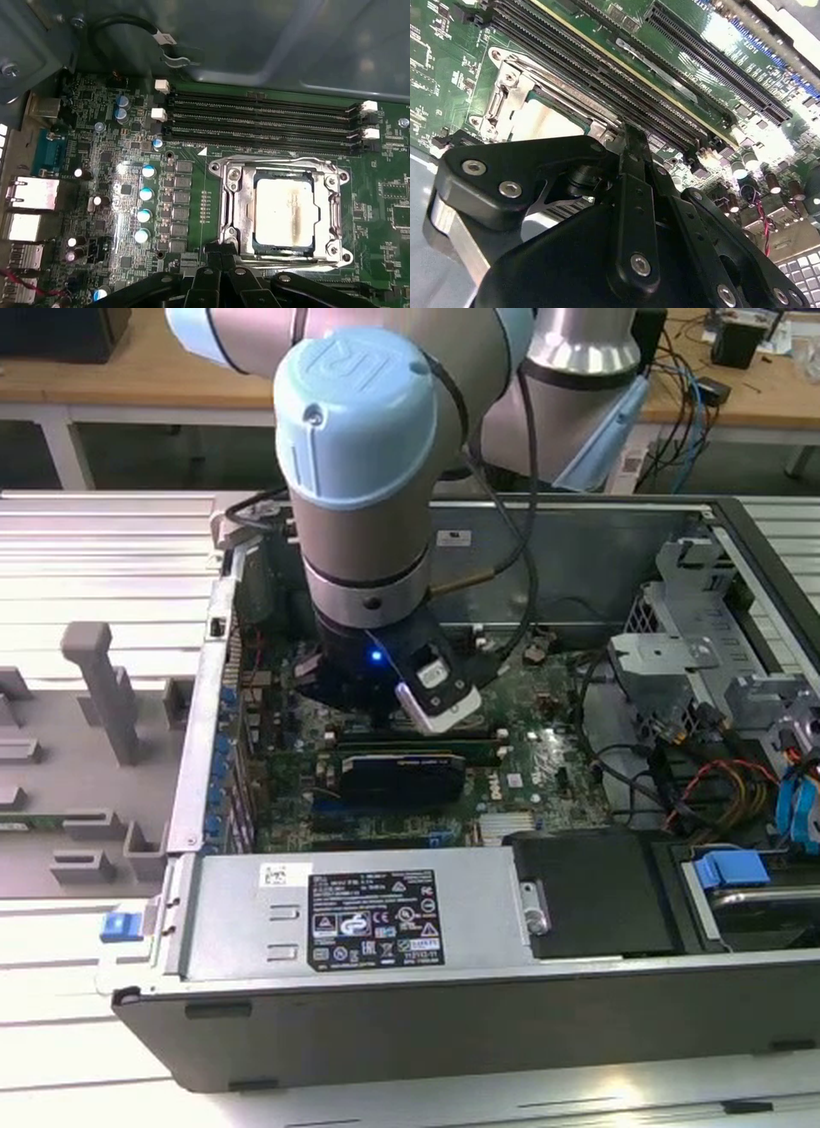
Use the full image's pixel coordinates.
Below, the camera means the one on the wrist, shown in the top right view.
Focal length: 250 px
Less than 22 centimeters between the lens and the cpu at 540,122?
yes
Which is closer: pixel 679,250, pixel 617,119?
That would be pixel 679,250.
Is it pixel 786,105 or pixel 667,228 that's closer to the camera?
Going with pixel 667,228.
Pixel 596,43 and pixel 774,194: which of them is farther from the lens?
Pixel 774,194 is more distant.
